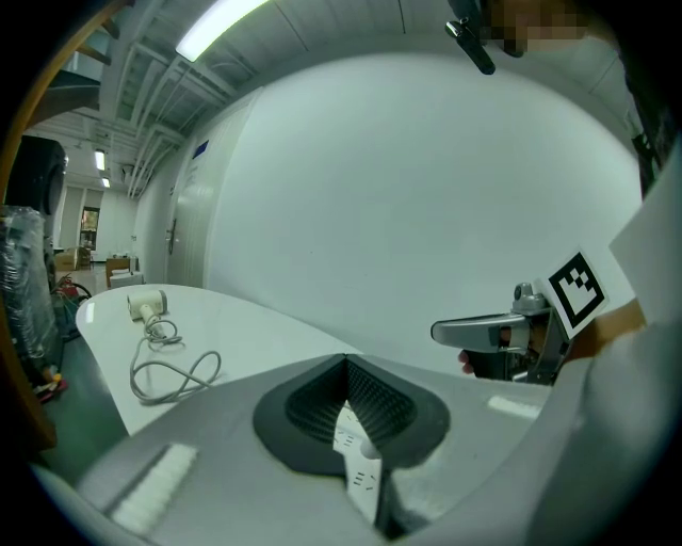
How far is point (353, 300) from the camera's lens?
48.4cm

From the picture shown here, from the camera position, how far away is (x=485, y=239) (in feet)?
1.172

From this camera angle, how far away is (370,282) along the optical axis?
467 mm

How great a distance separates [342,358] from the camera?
10.0 centimetres

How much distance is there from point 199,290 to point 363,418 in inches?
31.83

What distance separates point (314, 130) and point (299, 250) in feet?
1.624

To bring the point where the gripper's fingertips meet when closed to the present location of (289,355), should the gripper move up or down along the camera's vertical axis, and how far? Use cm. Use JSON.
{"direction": "down", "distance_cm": 13.8}

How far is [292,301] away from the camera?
21.92 inches

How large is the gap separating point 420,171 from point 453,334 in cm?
46.6

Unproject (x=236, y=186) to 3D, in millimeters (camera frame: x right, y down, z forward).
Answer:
(-535, -444, 662)

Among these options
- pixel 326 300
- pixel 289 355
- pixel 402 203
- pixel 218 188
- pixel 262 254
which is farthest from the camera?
pixel 218 188

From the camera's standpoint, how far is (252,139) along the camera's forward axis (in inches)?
25.08

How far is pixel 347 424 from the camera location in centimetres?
17.1

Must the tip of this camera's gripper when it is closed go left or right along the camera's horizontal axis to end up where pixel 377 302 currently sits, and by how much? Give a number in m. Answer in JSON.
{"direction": "right", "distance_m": 0.093}

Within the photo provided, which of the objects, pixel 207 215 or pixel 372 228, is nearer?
pixel 372 228

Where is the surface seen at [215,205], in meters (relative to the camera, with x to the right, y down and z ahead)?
(-0.707, -0.386, 0.721)

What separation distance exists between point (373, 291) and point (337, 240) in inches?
7.58

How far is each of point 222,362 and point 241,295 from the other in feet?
1.482

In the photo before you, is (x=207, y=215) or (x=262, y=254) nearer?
(x=262, y=254)

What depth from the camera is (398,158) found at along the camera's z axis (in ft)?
1.393

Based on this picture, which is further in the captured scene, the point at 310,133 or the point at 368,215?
the point at 310,133

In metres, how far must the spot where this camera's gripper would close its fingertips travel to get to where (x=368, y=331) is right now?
0.386

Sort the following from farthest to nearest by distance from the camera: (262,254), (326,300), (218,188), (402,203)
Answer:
(218,188), (262,254), (326,300), (402,203)

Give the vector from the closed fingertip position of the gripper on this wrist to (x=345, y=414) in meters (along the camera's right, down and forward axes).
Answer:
(-0.004, 0.149, 0.081)

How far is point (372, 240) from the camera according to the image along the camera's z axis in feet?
1.517

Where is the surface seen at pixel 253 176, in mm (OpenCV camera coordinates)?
(-415, -453, 622)
